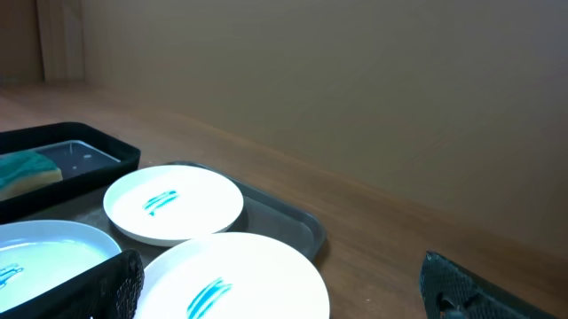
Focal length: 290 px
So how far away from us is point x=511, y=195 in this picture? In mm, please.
513 millimetres.
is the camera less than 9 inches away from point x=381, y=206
No.
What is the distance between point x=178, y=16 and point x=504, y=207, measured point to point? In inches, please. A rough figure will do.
32 inches.
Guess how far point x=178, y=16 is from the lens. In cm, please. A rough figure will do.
71 centimetres.
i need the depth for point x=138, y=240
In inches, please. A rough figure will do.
13 inches.
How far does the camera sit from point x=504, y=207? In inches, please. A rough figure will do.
21 inches.
